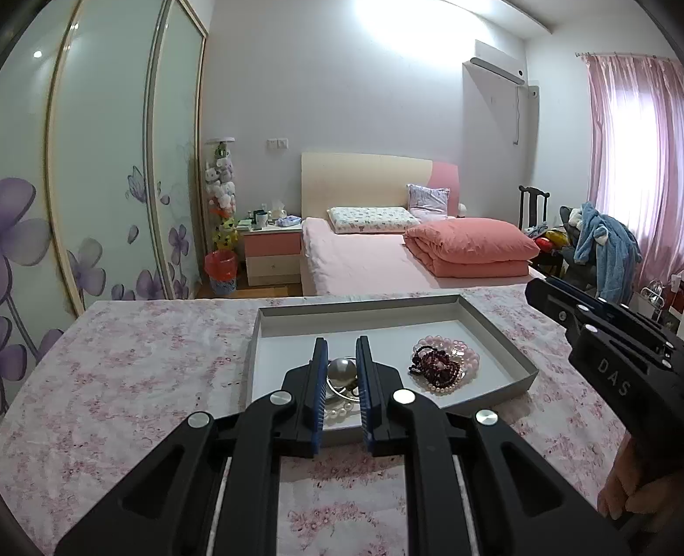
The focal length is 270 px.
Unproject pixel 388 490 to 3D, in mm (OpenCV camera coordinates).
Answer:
(39, 179, 173)

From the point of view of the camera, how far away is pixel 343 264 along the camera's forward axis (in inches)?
56.12

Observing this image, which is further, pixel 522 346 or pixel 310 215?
pixel 310 215

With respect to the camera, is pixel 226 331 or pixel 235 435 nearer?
pixel 235 435

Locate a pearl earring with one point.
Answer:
[341,371]

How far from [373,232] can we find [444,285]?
2.705 ft

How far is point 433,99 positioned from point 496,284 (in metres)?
1.90

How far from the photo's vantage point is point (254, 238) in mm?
1952

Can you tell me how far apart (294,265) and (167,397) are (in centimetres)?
187.0

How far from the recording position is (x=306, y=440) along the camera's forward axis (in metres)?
0.07

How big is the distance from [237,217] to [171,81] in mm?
1305

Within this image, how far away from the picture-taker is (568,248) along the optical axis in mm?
1578

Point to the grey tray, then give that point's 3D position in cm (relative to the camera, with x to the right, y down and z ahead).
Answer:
[495,339], at (22.1, 8.9, 33.5)

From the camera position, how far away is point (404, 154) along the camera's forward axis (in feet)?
7.33

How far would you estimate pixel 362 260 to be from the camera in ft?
4.88

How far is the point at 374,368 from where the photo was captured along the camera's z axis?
96 mm

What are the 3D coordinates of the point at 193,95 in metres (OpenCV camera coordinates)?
(-1.190, -1.469, 1.547)

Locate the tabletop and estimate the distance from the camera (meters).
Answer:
(124, 366), 0.268 meters

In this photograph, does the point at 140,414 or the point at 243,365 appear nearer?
the point at 140,414

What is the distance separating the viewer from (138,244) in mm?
1112

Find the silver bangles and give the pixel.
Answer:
(338, 398)
